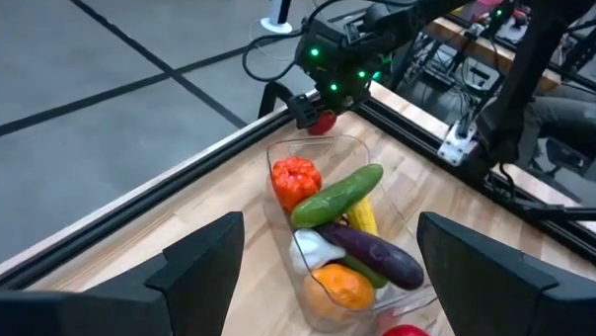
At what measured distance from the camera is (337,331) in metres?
0.403

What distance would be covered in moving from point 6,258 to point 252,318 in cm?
124.6

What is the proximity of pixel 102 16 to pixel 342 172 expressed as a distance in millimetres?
2620

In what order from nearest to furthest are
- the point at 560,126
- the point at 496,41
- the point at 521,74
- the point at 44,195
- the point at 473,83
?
the point at 521,74 → the point at 44,195 → the point at 496,41 → the point at 560,126 → the point at 473,83

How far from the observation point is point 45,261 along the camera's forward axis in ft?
1.205

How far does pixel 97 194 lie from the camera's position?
4.590 ft

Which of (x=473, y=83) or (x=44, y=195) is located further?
(x=473, y=83)

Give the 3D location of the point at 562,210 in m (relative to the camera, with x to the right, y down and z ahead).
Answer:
(0.510, 0.081, 0.595)

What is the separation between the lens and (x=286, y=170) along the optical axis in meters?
0.457

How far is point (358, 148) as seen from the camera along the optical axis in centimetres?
66.8

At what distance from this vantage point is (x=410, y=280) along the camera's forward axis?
0.391m

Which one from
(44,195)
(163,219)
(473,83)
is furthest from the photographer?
(473,83)

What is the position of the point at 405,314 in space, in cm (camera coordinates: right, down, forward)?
(15.0, 20.6, 44.0)

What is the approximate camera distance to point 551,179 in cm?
179.2

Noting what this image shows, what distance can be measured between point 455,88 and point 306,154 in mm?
2403

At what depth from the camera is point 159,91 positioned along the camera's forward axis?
1.968 metres

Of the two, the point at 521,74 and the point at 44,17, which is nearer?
the point at 521,74

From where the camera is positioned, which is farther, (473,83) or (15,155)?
(473,83)

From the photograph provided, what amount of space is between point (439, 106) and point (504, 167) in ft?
6.341

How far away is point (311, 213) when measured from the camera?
0.406 metres

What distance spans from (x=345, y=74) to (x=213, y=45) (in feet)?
7.364

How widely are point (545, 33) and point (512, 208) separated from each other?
0.343m

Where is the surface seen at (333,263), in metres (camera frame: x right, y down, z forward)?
(0.047, 0.128, 0.426)
